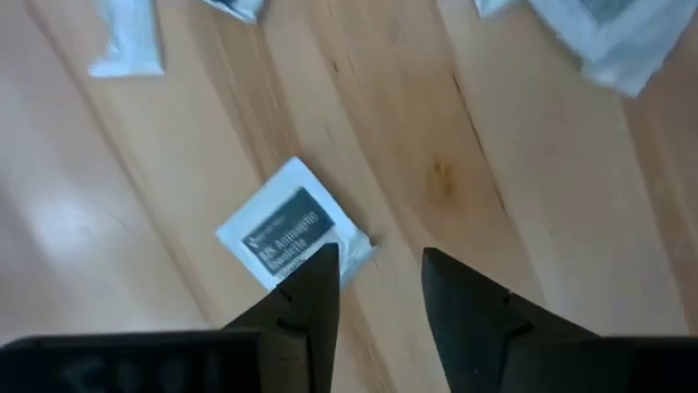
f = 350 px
What's the distance from my viewpoint to the spot at [618, 250]?

about 5.0 inches

Report the depth value at the dark-patched white packet near [292, 231].

about 5.7 inches

Which sits further from the lens, the spot at [188, 20] or the spot at [590, 38]?

the spot at [188, 20]

